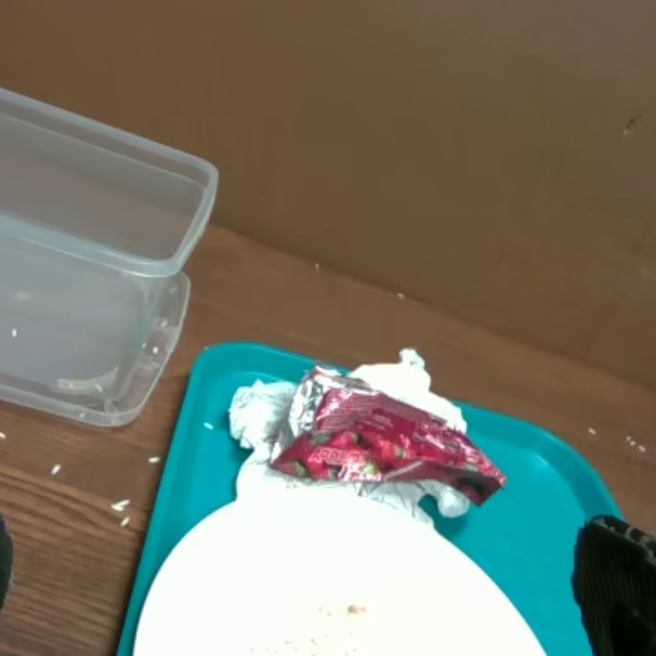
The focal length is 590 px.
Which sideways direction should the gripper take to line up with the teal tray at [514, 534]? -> right
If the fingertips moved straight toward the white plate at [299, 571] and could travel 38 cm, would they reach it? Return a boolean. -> true
